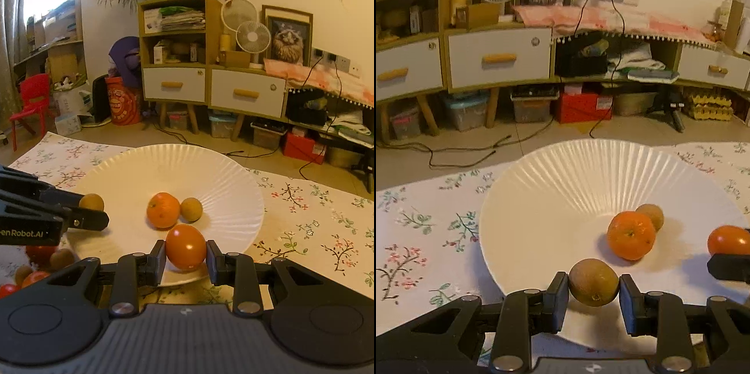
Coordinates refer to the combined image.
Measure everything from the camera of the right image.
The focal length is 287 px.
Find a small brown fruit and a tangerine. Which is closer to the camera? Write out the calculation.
Small brown fruit: pixel (652, 213), depth ≈ 22.4 cm
Tangerine: pixel (631, 235), depth ≈ 20.2 cm
Comparison: 20.2 < 22.4
Answer: tangerine
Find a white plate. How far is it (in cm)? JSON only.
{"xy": [563, 198], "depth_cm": 24.4}
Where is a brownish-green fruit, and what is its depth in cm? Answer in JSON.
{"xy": [594, 283], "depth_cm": 13.6}
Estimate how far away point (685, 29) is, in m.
0.99
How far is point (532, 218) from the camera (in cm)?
21.4
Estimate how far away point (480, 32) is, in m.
0.73
